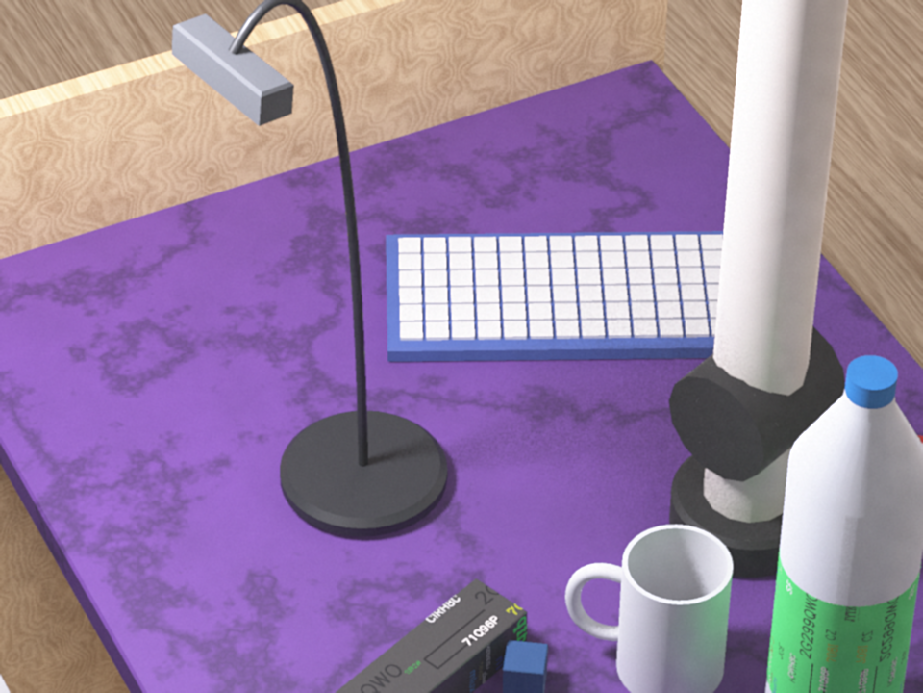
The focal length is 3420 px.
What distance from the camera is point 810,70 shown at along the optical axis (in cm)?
206.6

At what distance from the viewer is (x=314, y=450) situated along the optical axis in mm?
2400

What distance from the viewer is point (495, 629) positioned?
2250 mm

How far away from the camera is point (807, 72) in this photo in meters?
2.067

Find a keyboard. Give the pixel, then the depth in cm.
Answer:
[552,295], 252.9 cm

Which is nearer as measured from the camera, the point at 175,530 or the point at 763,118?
the point at 763,118

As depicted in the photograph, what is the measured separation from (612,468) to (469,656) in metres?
0.239

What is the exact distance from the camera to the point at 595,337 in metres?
2.494

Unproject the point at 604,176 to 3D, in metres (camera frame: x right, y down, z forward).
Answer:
(0.111, -0.132, 2.653)

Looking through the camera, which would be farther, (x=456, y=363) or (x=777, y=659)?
(x=456, y=363)

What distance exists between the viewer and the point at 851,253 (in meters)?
3.708

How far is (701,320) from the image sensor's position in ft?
8.218

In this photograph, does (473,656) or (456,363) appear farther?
(456,363)

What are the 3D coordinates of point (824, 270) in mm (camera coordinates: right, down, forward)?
(273, -57, 2573)

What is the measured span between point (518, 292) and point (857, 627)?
50.4cm

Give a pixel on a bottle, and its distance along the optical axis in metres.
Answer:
[850, 545], 2.071 metres

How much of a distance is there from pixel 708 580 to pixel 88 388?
500 millimetres

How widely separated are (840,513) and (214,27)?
48.2 centimetres

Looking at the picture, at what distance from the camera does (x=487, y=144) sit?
268.1cm
